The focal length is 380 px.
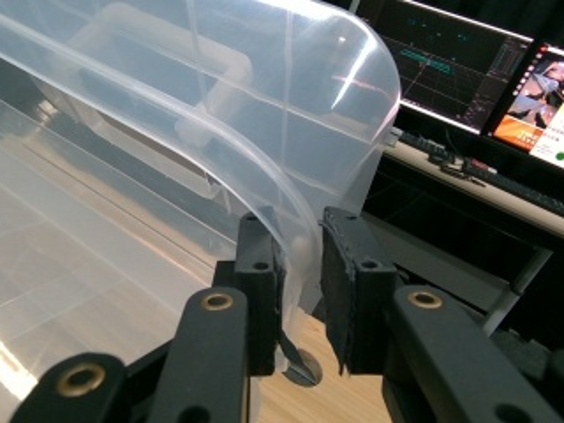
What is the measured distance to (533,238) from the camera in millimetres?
959

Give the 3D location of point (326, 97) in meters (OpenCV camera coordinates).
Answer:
(0.018, -0.045, 0.154)

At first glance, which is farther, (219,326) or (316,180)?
(316,180)

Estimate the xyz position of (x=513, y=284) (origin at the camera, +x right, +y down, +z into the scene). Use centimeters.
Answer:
(87.4, 27.7, 147.2)

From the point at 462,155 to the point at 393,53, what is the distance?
476mm

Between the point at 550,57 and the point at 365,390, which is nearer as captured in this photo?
the point at 365,390

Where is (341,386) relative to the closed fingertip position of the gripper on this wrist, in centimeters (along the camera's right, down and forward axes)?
(5.4, 16.7, 27.2)

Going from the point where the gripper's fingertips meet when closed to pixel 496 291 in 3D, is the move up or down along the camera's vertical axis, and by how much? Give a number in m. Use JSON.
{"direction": "down", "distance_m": 0.303}

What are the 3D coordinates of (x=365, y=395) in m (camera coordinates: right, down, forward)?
(0.084, 0.185, 0.386)

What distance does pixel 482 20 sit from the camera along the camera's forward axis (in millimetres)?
1374

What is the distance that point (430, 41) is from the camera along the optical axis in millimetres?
1431

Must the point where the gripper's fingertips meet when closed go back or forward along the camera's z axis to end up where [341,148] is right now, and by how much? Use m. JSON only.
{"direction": "forward", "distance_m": 0.031}

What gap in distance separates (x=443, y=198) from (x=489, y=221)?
0.12 metres

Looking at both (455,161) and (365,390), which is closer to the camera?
(365,390)

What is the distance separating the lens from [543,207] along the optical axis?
1199 mm

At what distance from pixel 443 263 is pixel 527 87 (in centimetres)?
70.9

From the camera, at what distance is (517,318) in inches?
75.05

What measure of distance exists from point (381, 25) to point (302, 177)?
5.131 feet

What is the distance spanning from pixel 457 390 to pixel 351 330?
31mm

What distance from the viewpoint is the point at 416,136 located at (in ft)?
4.99

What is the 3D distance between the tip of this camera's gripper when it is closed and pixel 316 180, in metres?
0.03

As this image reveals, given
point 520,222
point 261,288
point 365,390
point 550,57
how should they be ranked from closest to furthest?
point 261,288 → point 365,390 → point 520,222 → point 550,57

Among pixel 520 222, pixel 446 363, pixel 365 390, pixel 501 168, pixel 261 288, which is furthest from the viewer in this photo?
pixel 501 168

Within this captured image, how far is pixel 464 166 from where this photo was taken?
51.73 inches

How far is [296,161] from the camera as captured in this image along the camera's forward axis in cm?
13.4

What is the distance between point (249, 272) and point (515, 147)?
1.59 m

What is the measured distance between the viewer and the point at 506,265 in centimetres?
167.0
